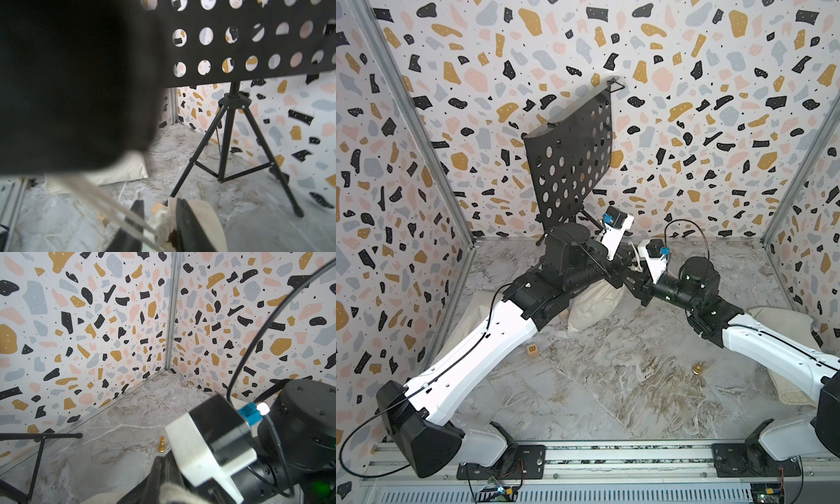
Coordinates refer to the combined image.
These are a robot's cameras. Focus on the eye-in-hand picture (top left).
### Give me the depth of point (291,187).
0.458m

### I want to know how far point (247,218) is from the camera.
0.380m

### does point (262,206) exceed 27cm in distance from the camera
yes

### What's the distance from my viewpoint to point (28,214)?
0.421m

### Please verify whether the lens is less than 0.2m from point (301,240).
no

